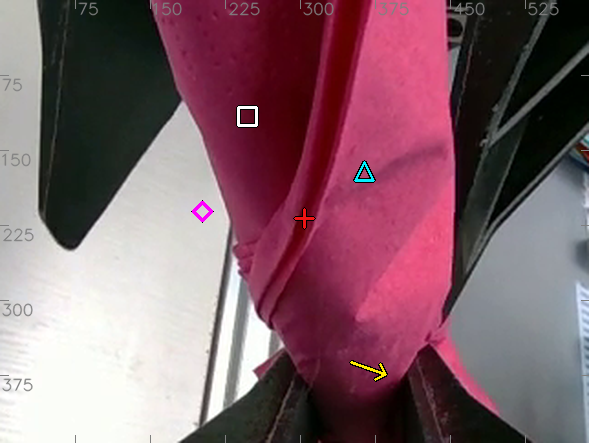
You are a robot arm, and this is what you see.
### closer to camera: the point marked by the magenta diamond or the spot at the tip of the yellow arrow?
The spot at the tip of the yellow arrow, it seems.

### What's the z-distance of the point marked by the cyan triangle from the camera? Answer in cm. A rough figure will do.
10 centimetres, roughly.

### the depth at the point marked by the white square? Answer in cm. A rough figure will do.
The camera is 10 centimetres from the point marked by the white square.

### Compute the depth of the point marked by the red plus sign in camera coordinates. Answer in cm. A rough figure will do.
The depth is 10 centimetres.

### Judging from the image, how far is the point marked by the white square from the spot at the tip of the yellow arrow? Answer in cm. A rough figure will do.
They're about 5 centimetres apart.

